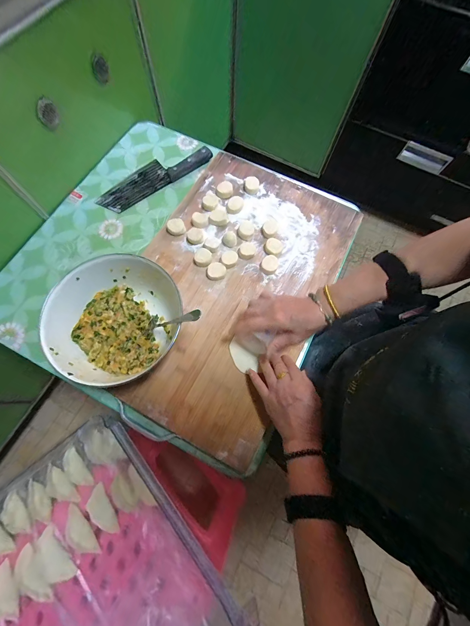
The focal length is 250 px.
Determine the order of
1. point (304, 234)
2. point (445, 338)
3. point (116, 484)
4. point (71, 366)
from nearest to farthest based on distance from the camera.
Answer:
point (445, 338)
point (71, 366)
point (116, 484)
point (304, 234)

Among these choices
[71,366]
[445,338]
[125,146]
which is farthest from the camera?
[125,146]

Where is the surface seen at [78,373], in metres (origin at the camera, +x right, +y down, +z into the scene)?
(-0.226, 0.087, 0.363)

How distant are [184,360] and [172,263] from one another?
7.45 inches

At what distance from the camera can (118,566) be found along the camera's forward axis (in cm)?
39.4

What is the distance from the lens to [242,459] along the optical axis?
1.282ft

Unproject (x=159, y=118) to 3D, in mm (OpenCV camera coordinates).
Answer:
(-206, -532, 684)

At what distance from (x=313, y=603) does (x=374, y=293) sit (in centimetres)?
32.9

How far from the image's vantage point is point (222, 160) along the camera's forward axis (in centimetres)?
56.6

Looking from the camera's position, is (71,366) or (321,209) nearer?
(71,366)

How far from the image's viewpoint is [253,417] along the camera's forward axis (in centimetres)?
41.1

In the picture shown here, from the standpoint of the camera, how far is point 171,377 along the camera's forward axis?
0.425 metres

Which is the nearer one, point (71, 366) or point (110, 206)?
point (71, 366)

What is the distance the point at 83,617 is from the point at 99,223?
2.182 ft

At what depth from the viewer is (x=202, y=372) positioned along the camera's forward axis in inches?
16.94

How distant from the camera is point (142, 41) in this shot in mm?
545

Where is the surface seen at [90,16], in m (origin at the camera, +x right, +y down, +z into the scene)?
(-0.292, -0.598, 0.505)

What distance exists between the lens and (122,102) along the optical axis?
0.633 meters

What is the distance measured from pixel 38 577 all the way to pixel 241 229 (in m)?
0.653

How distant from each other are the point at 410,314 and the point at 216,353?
296 millimetres

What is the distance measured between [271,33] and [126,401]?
120.9 cm

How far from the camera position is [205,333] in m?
0.446

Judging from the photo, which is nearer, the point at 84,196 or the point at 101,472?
the point at 101,472
